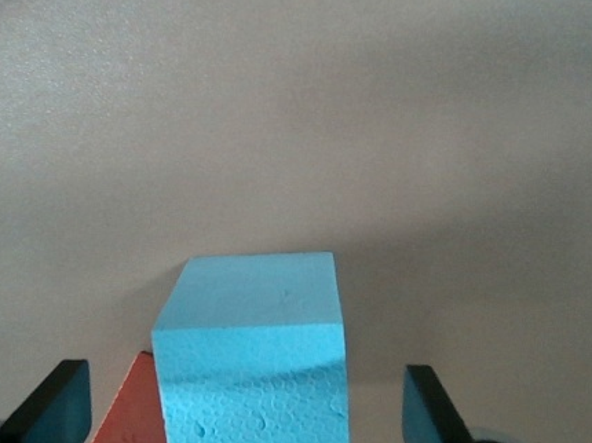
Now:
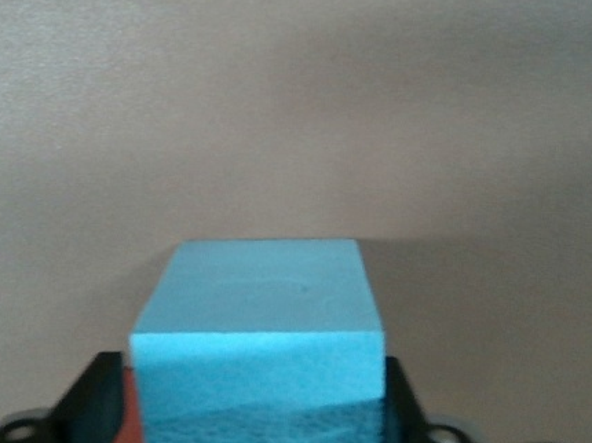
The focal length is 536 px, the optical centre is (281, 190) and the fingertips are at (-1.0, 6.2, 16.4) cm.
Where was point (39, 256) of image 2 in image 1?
[46, 266]
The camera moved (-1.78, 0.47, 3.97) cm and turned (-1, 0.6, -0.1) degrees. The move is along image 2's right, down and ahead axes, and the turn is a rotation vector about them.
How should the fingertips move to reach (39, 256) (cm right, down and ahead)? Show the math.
Same point in image 1: (46, 266)
Lens distortion: small
Without the rotation = (46, 266) rotated by (1, -0.6, 0.1) degrees = (40, 256)
Disparity in x = 40 - 39 = 1 px, too small to triangulate
Depth by eye ~ 18.6 cm
Right of the camera = (x - centre x) * depth / focal length = (39 - 281) * 18.6 / 536 = -8.4 cm
Down from the camera = (y - centre y) * depth / focal length = (256 - 190) * 18.6 / 536 = 2.3 cm
Offset = (right, down, depth) - fingertips = (-8.4, 2.3, 18.6) - (-1.0, 6.2, 16.4) = (-7.4, -3.9, 2.2) cm
Between the fingers? no
